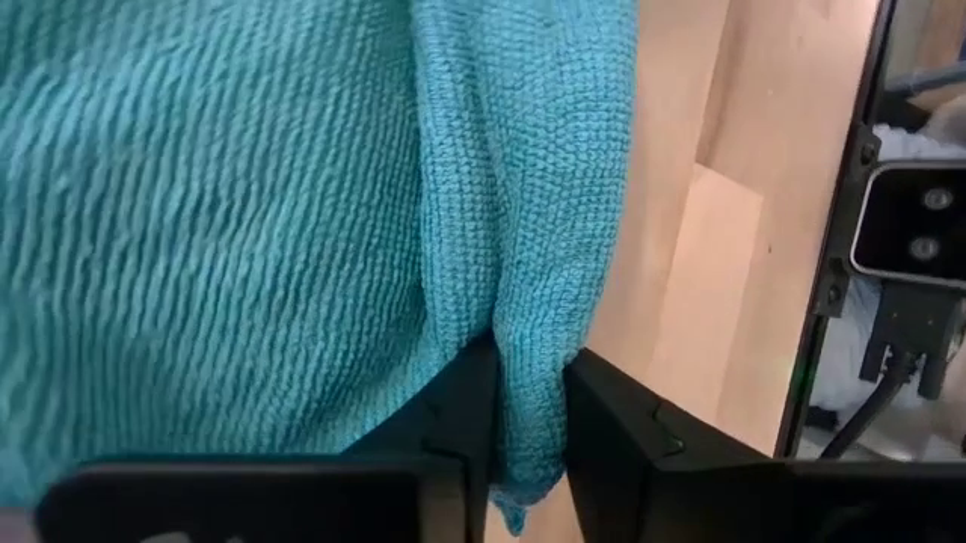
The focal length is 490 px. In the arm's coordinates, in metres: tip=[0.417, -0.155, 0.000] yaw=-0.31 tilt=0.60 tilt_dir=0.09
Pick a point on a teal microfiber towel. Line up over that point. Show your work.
Teal microfiber towel: at (313, 174)
Spot straight below the gripper: (500, 348)
Offset right in the image: about -0.043 m
Offset up in the image: about 0.041 m
Image right, in the arm's axes = (cos(yaw), sin(yaw)) = (cos(-0.31), sin(-0.31)) = (0.952, -0.305)
Image up, in the arm's axes = (-sin(yaw), cos(yaw)) = (0.305, 0.952)
Move = offset right * image right + offset up * image up = -0.043 * (0.952, -0.305) + 0.041 * (0.305, 0.952) = (-0.028, 0.052) m
Target = tip + move = (0.417, -0.155) + (-0.028, 0.052) = (0.389, -0.103) m
Length of the move = sqrt((-0.028)^2 + 0.052^2) = 0.059 m
Lined up before the move (within 0.02 m)? 0.059 >= 0.02, so no
